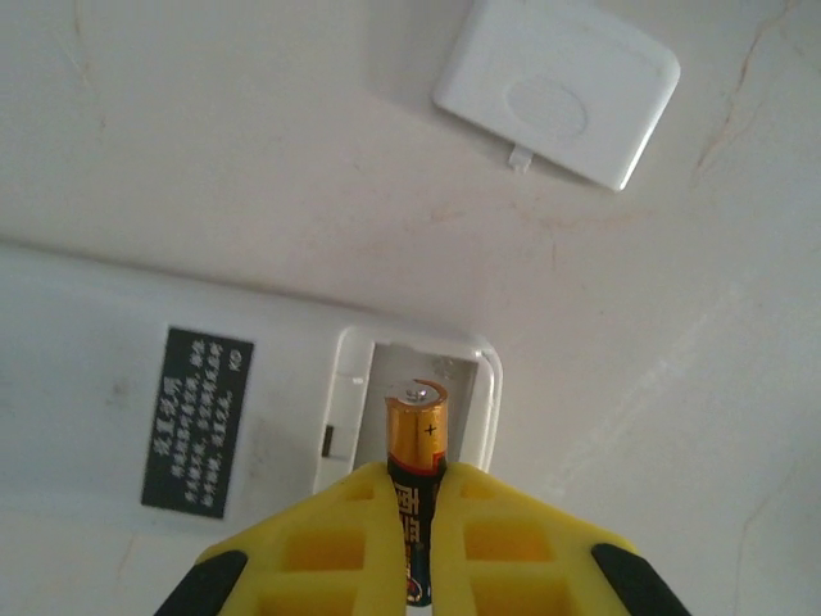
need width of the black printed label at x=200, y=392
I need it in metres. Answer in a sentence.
The black printed label at x=200, y=392 is approximately 0.017 metres in width.
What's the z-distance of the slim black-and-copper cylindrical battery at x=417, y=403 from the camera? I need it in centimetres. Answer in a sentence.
The slim black-and-copper cylindrical battery at x=417, y=403 is at a depth of 8.0 centimetres.
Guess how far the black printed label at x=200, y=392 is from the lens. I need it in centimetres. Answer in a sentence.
The black printed label at x=200, y=392 sits 9.9 centimetres from the camera.
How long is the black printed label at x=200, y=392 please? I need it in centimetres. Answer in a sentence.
In the real world, the longest dimension of the black printed label at x=200, y=392 is about 3.6 centimetres.
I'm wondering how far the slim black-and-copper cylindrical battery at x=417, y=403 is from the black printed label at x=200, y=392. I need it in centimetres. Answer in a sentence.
The 3D distance between the black printed label at x=200, y=392 and the slim black-and-copper cylindrical battery at x=417, y=403 comes to 4.7 centimetres.
